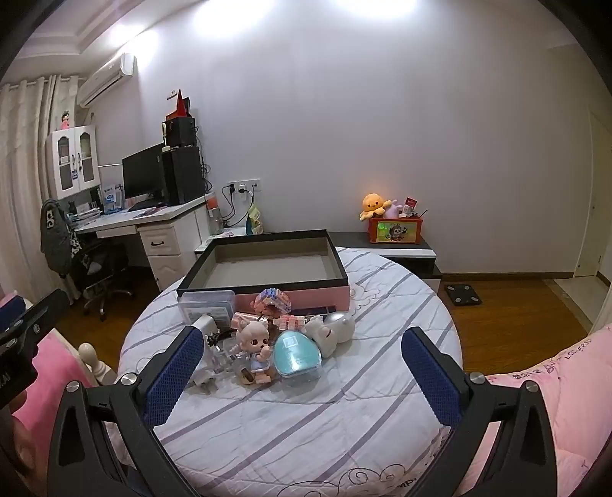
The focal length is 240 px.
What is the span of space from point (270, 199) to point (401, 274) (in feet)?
4.284

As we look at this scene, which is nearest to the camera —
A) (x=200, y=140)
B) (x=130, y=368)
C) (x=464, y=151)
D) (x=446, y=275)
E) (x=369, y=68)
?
(x=130, y=368)

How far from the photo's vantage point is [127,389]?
0.177 feet

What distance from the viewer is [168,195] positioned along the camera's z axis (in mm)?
1317

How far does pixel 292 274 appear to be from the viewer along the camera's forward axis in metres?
0.487

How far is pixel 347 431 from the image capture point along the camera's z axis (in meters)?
0.191

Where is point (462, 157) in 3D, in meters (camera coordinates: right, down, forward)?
(1.123, -0.731, 1.247)

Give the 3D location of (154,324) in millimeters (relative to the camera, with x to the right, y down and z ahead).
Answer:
(-262, 111, 352)

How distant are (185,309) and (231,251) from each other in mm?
261

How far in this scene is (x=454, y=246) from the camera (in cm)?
152.8

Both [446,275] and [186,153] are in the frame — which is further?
[446,275]

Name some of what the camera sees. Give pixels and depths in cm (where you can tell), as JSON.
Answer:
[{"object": "pink quilt", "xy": [554, 386]}, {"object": "teal egg-shaped case", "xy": [296, 353], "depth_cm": 25.8}, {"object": "clear plastic case", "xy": [208, 301]}, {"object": "floor scale", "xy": [463, 294], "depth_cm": 145.2}, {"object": "orange toy box", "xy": [396, 231], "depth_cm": 135.2}, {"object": "white toy", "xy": [330, 330], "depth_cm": 28.4}]

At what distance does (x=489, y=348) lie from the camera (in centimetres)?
98.3

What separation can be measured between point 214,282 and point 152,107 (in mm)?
1913

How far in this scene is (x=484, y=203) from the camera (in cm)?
134.1

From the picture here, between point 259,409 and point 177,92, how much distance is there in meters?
1.729

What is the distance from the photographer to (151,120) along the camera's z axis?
140.6 centimetres

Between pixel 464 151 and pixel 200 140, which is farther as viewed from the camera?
pixel 200 140
